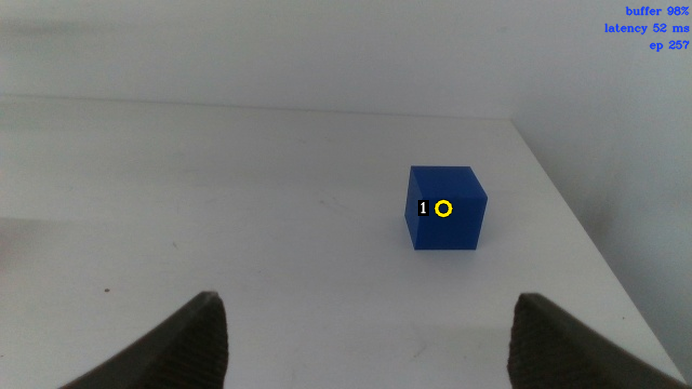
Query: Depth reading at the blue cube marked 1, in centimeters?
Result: The depth is 38.1 centimetres.
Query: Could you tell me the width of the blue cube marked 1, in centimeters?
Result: It measures about 6.7 centimetres.
